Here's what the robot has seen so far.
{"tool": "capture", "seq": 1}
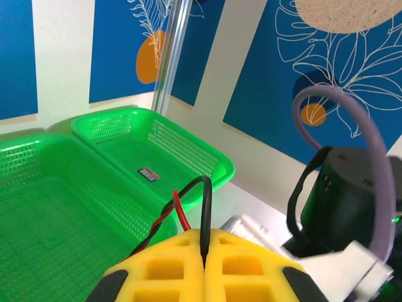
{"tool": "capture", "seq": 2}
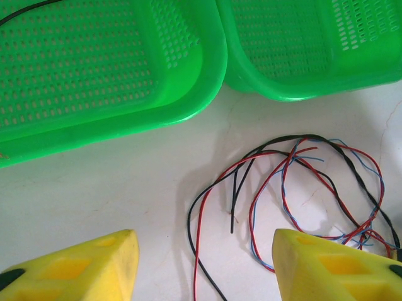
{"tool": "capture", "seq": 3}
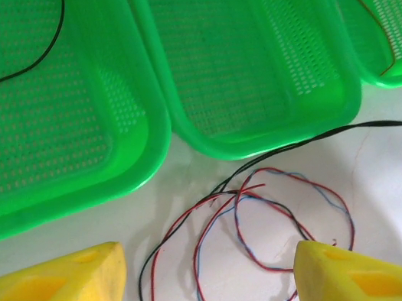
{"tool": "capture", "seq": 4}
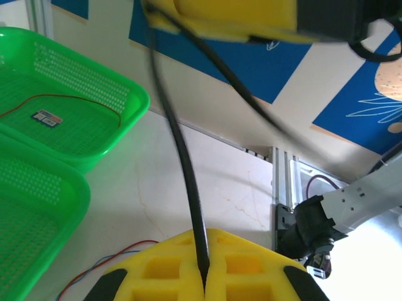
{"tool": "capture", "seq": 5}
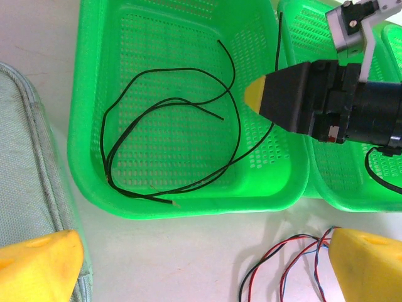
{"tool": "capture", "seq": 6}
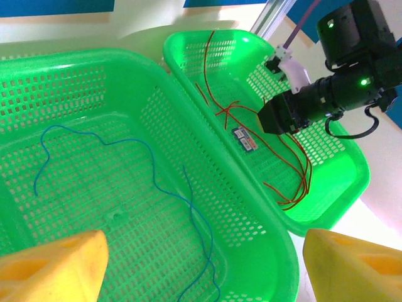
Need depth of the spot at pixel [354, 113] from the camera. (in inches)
21.5
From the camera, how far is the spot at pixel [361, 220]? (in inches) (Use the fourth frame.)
15.3
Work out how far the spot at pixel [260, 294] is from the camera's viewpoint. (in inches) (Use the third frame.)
14.6
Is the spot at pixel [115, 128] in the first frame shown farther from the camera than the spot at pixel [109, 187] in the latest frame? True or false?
true
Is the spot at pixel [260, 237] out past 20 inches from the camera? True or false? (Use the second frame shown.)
false
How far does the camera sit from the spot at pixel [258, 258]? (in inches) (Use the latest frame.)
11.9
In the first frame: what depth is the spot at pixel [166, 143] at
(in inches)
28.9
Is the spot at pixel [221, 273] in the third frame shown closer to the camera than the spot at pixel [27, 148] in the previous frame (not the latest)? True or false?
false
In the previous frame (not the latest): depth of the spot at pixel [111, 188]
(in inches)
8.5
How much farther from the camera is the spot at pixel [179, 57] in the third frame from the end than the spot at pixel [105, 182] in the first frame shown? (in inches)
5.8
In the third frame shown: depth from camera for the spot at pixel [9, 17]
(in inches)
13.1
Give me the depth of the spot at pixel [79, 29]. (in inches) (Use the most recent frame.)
12.2
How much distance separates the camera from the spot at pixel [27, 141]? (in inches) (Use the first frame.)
19.1
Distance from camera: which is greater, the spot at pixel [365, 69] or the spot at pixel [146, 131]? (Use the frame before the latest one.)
spot at pixel [146, 131]
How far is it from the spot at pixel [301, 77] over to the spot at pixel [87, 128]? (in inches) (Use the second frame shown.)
11.8
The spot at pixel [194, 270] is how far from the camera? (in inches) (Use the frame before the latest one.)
12.0
